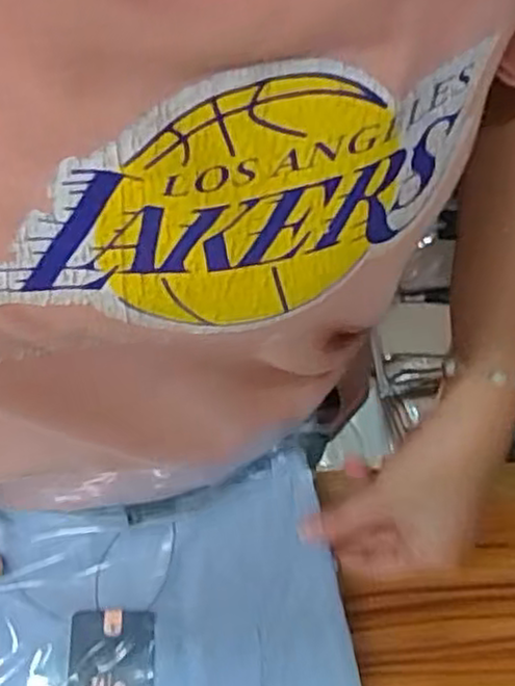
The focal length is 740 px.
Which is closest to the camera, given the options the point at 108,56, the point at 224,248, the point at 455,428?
the point at 108,56

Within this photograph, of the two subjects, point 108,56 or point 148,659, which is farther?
point 148,659

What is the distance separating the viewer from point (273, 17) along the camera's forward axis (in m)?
0.17

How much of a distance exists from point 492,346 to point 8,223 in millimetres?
247

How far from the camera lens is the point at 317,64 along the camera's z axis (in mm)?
172

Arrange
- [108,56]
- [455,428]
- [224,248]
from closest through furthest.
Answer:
[108,56]
[224,248]
[455,428]

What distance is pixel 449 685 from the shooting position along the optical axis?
42.4 centimetres

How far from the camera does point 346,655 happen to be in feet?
1.30

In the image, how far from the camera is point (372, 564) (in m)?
0.41

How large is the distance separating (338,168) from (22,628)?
0.31m

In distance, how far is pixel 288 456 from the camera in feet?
1.43

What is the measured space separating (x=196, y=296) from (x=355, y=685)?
28.1 centimetres

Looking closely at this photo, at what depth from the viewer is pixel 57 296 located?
7.84 inches

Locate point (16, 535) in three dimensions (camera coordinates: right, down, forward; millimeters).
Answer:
(-139, 111, 404)

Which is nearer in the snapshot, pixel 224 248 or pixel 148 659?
pixel 224 248

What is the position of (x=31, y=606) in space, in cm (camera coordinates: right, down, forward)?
(-12.5, 14.6, 38.7)

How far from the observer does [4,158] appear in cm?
17.4

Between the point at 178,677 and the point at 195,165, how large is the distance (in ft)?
0.98

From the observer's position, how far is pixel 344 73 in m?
0.17

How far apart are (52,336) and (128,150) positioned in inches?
2.65

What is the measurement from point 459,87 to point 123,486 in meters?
0.27

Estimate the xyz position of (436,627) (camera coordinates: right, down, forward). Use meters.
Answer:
(0.105, 0.169, 0.434)

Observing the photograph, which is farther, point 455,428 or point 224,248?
point 455,428
